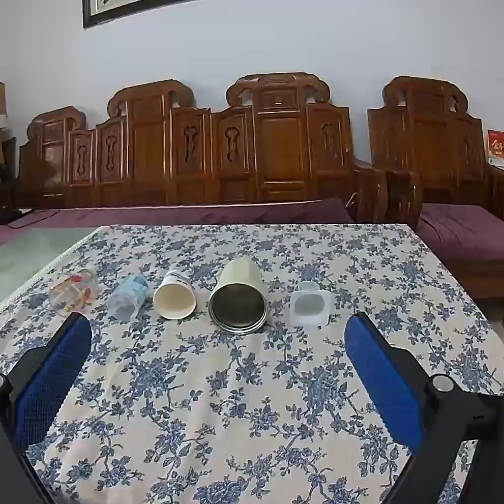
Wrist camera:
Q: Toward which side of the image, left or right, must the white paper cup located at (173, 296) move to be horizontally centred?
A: right
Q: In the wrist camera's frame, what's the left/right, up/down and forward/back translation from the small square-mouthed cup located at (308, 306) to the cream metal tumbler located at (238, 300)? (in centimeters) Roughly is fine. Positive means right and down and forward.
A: [-11, -1, 2]
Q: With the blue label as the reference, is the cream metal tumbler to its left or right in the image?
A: right
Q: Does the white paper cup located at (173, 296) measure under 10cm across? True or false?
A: true
